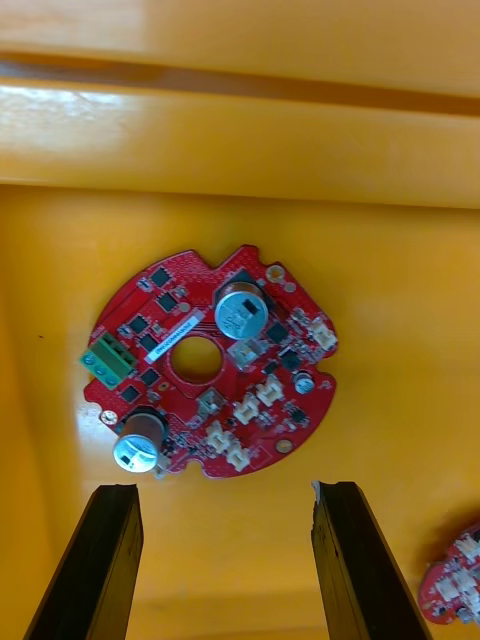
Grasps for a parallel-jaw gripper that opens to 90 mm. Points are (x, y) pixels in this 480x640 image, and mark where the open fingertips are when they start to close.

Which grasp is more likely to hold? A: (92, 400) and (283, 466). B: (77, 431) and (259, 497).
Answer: A

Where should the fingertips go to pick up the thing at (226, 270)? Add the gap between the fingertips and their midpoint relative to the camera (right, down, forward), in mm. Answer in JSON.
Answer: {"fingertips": [[89, 376], [310, 263]], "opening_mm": 90, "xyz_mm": [-12, 4, 140]}

